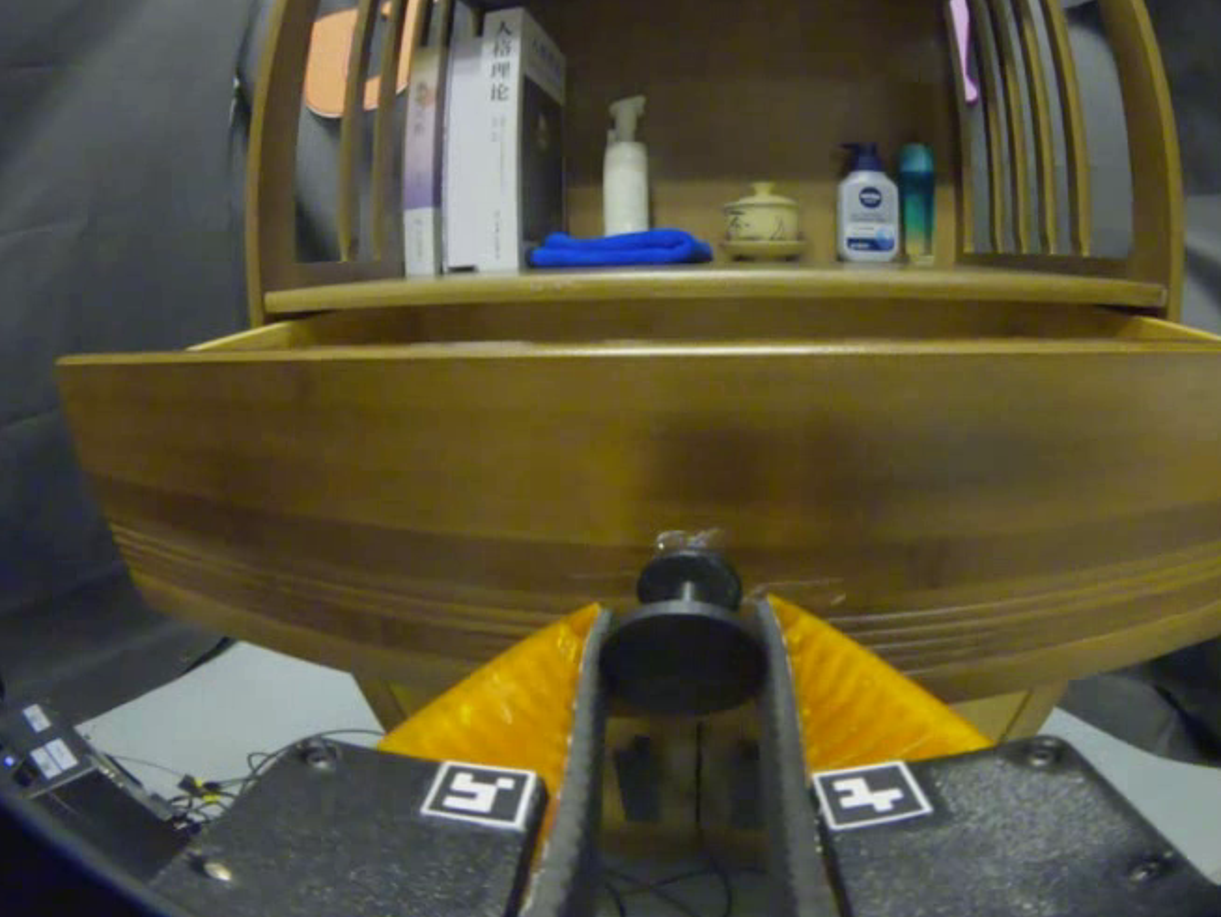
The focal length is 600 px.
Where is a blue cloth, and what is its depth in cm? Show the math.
Location: (658, 247)
Edge pixels: (532, 250), (708, 246)
Apparent size = sqrt((708 - 532)^2 + (250 - 246)^2) = 176 px
True size: about 14.5 cm
Depth = focal length * true size / apparent size = 600 * 14.5 / 176 = 49.4 cm
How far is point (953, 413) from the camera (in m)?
0.14
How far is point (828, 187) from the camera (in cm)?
59.2
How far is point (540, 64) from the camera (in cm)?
47.1
